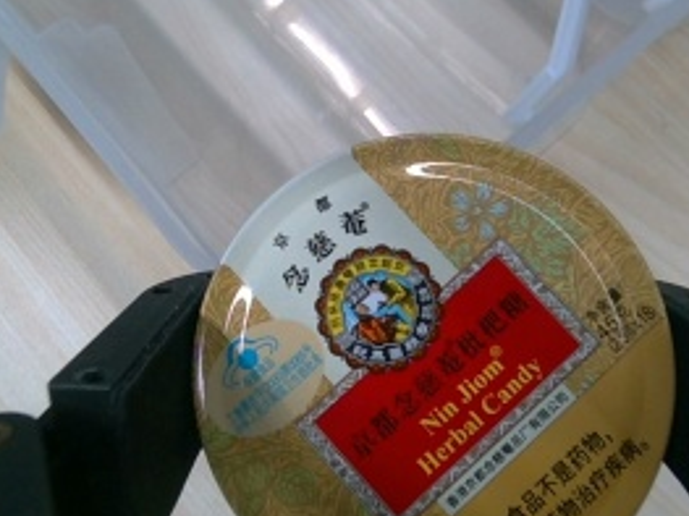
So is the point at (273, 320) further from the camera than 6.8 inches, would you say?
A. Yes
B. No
B. No

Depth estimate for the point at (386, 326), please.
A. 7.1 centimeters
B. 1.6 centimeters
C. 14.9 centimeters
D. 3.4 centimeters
A. 7.1 centimeters

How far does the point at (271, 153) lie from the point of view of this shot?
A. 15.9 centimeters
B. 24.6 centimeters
B. 24.6 centimeters

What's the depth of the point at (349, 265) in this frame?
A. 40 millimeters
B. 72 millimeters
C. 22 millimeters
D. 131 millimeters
B. 72 millimeters

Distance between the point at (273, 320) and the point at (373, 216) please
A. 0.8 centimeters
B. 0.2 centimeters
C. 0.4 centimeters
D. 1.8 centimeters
D. 1.8 centimeters

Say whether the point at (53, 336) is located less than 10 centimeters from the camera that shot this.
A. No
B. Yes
A. No

